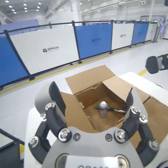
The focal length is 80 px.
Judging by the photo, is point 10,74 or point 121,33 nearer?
point 10,74

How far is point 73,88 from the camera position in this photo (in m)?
0.419

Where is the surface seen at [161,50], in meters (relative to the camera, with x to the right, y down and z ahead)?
(3.280, -1.437, 2.743)

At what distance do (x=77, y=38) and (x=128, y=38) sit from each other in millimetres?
2346

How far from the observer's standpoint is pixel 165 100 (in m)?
0.447

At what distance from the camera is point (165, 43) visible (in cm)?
355.6

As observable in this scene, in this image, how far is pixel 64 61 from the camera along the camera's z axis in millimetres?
2399

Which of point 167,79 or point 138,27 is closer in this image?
point 167,79

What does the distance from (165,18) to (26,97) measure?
7.772 meters

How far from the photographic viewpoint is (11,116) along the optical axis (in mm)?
1305

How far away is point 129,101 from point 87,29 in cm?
270.4

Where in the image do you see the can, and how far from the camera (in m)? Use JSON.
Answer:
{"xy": [103, 109], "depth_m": 0.383}

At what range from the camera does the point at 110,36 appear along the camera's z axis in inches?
105.21

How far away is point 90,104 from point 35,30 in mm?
2156

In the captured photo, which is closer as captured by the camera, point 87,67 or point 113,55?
point 87,67

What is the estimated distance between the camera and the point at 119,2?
399.9 cm

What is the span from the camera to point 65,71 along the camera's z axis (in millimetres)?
2299

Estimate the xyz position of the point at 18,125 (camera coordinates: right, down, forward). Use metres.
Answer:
(-0.983, 0.612, 1.160)
